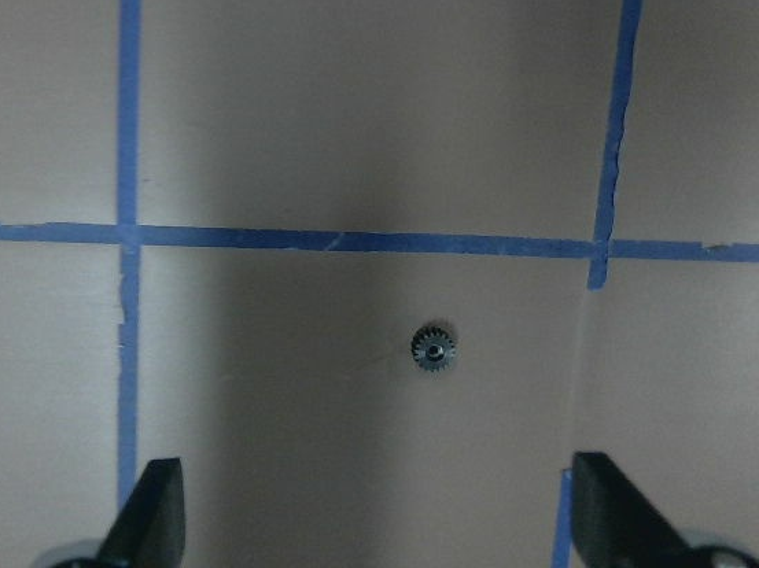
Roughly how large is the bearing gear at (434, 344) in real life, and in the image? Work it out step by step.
Actual span: about 2.5 cm
Opposite edges: (434, 325), (434, 371)
Span in the image = 371 - 325 = 46 px
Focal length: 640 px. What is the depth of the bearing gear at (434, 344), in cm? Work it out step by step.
Depth = focal length * actual span / span in the image = 640 * 2.5 / 46 = 34.8 cm
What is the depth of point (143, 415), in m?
0.335
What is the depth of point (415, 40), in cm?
31.1
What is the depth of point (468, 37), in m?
0.312
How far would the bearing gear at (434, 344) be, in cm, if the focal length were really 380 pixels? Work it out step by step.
Depth = focal length * actual span / span in the image = 380 * 2.5 / 46 = 20.7 cm
